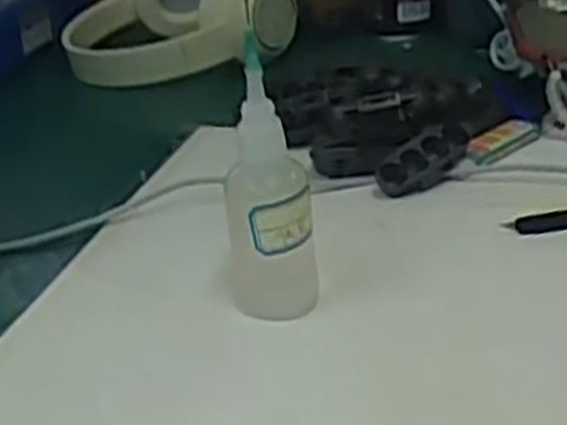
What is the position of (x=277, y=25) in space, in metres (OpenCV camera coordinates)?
(-0.005, -0.150, 0.827)

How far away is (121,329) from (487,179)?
23.7 cm

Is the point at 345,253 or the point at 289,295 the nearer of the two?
the point at 289,295

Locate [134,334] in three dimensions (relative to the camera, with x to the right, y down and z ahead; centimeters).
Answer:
(-6.9, 5.6, 45.6)

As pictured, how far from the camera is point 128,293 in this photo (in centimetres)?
48.4

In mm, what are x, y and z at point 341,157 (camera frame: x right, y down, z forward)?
(33, -31, 586)

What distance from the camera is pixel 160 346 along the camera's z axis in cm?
44.8

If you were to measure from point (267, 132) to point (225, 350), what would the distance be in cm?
9.7

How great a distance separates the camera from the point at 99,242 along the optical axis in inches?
21.53

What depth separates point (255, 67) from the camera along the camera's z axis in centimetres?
42.5

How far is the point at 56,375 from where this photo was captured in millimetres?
423

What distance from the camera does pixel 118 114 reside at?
32.52 inches

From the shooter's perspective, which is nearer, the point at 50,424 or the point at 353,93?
the point at 50,424

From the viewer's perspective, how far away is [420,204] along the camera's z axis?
1.855 ft

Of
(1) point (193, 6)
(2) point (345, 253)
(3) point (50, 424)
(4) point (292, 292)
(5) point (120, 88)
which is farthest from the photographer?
(1) point (193, 6)

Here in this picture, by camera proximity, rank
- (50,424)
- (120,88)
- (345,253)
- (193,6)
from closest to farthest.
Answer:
(50,424) < (345,253) < (120,88) < (193,6)

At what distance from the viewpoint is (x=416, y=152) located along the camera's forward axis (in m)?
0.575

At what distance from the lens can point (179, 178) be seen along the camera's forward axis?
1.920 feet

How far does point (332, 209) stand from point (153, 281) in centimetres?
11.8

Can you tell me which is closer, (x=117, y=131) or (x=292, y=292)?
(x=292, y=292)

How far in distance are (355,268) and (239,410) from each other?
0.138 m

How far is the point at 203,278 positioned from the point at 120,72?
0.347m

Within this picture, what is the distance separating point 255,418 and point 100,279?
0.140m
